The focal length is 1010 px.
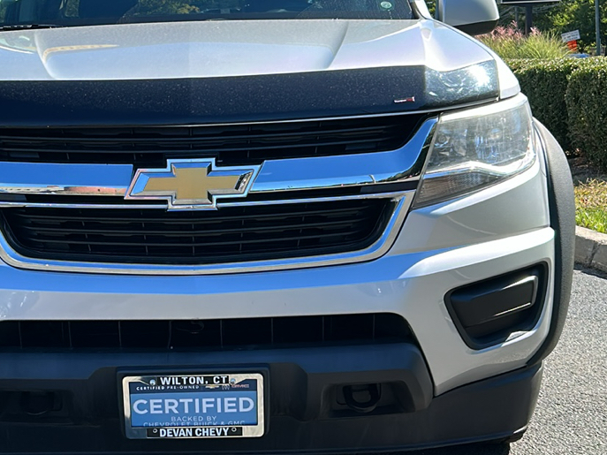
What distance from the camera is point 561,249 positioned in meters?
2.59

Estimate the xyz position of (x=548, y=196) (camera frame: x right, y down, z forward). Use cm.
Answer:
(60, -8, 262)

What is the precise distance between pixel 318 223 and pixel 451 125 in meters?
0.40

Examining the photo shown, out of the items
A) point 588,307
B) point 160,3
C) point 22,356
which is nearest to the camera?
point 22,356

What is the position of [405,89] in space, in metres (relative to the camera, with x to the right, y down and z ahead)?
(0.23, -0.32, 2.40)

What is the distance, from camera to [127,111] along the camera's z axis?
89.0 inches

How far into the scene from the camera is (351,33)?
2.94 m

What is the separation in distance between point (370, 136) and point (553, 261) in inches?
22.2

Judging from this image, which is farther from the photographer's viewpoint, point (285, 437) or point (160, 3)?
point (160, 3)

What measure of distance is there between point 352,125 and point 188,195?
0.41m

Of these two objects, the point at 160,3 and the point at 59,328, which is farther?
the point at 160,3

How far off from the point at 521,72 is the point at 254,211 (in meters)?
9.61

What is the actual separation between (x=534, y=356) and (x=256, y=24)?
1285mm

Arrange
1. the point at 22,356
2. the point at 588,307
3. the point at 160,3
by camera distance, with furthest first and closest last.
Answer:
1. the point at 588,307
2. the point at 160,3
3. the point at 22,356

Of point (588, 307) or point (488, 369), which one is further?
point (588, 307)

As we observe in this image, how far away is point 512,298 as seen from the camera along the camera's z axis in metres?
2.47

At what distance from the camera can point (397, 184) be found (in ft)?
7.73

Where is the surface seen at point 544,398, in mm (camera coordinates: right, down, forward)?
(848, 609, 3745)

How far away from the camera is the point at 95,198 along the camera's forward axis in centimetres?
227

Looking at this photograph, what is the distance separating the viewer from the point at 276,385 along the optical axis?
229 centimetres

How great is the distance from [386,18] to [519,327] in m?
1.23

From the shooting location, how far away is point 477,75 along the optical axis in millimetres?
2573

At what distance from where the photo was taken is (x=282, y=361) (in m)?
2.27
